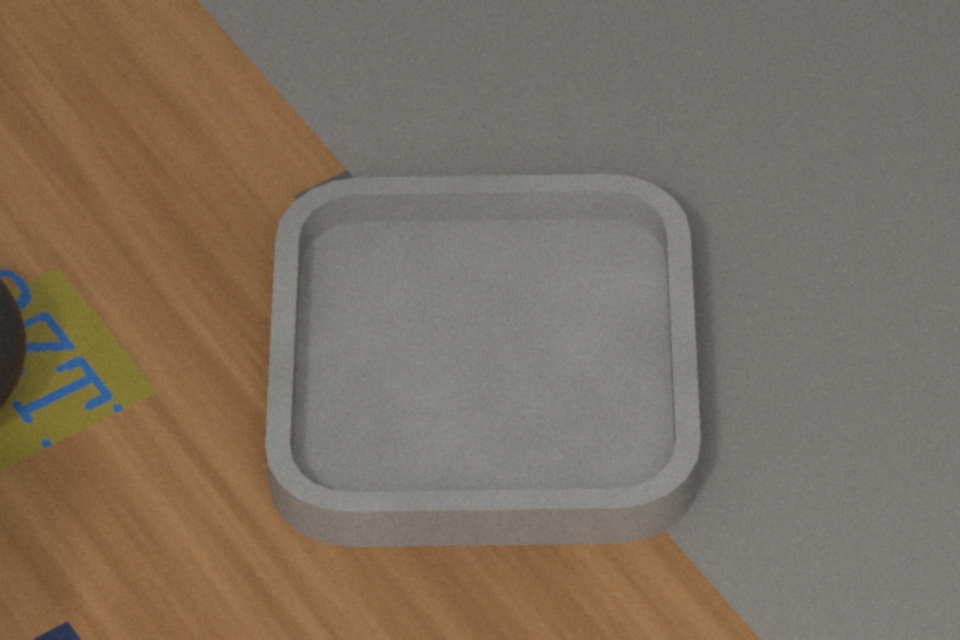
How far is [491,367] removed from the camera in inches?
33.93

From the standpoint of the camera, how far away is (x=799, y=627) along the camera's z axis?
815 mm

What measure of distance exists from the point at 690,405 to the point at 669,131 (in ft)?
0.324

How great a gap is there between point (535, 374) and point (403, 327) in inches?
1.34

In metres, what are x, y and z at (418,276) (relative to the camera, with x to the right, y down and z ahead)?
(-0.014, -0.010, 0.881)

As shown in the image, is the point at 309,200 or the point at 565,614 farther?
the point at 309,200

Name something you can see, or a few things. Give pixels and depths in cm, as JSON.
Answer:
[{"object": "tray", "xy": [483, 362], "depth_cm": 86.3}]

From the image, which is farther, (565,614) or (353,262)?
(353,262)

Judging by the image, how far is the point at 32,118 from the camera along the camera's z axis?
0.922 m

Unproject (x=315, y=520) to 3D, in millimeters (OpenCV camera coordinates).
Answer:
(-36, 44, 828)

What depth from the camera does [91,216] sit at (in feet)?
2.952

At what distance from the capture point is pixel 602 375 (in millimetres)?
860

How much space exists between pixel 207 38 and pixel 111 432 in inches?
5.06

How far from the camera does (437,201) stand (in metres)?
0.887

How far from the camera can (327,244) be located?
2.914ft

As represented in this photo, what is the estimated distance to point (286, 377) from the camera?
84.8 centimetres

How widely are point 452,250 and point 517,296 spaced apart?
2.1cm
